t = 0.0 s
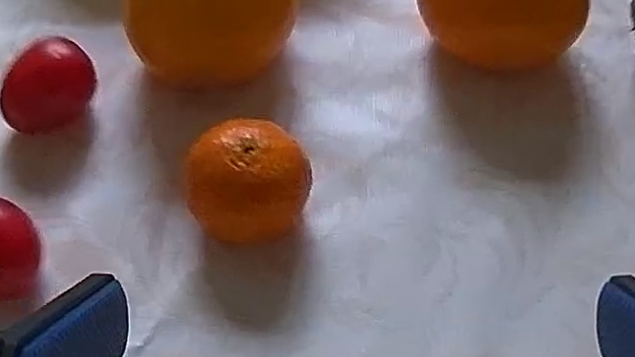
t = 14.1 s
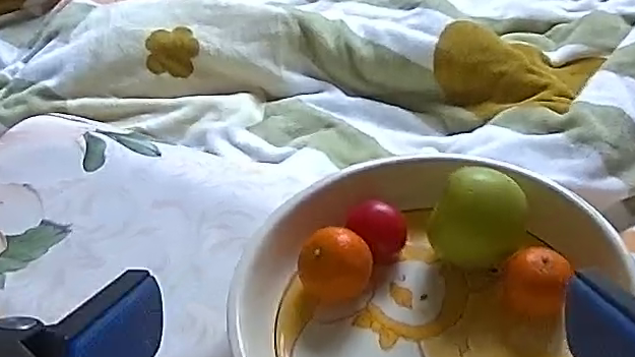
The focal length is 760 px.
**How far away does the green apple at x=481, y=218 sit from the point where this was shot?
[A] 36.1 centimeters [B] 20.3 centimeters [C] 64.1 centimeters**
[A] 36.1 centimeters

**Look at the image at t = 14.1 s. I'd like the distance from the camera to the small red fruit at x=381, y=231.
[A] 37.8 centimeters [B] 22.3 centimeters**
[A] 37.8 centimeters

